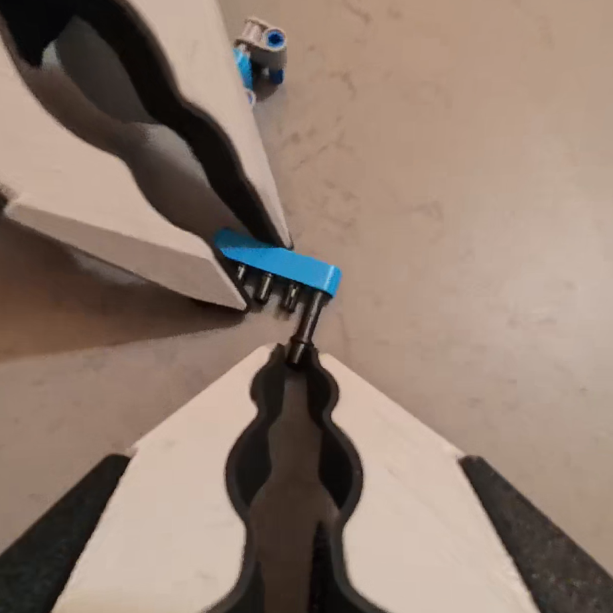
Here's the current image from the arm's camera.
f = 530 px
- estimated 3D distance, the end black pin near [304, 330] to the spot at [156, 491]: 7.8 cm
- the spot at [562, 418] distance from lens: 15.1 cm
- range delta the end black pin near [304, 330] minus the spot at [156, 491]: 7.1 cm
- lens-to-spot at [306, 194] distance: 17.2 cm
- measured depth of the spot at [31, 325]: 15.8 cm
- the spot at [268, 246] depth (from camera): 15.9 cm
- camera range to the spot at [98, 133]: 17.8 cm
